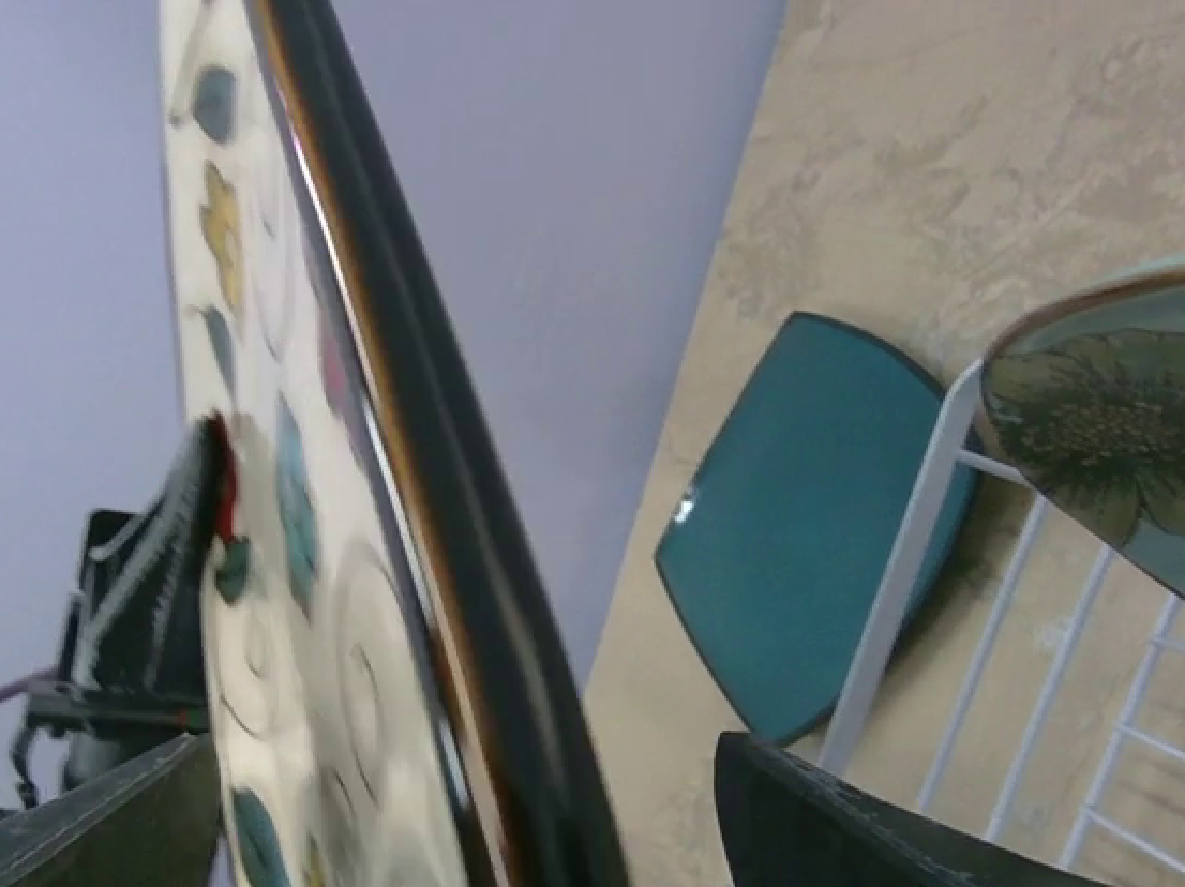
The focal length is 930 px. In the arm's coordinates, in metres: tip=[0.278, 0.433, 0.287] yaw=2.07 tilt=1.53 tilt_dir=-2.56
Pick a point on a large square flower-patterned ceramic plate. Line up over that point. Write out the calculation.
Large square flower-patterned ceramic plate: at (1173, 391)
Going straight down, the gripper lands: right of the picture
Offset right in the picture ≈ 0.072 m (measured in the arm's xy plane; from this camera angle, the point appears left of the landing spot)
Offset up in the picture ≈ 0.068 m
Picture right, in the arm's axes = (cos(yaw), sin(yaw)) = (cos(2.07), sin(2.07)) = (-0.479, 0.878)
Picture up, in the arm's axes = (-sin(yaw), cos(yaw)) = (-0.878, -0.479)
Move = offset right * picture right + offset up * picture up = 0.072 * (-0.479, 0.878) + 0.068 * (-0.878, -0.479) = (-0.094, 0.031) m
Target = tip + move = (0.278, 0.433) + (-0.094, 0.031) = (0.184, 0.464) m
Distance to move = sqrt((-0.094)^2 + 0.031^2) = 0.099 m
Lined up to begin with (within 0.02 m)? 0.099 >= 0.02, so no
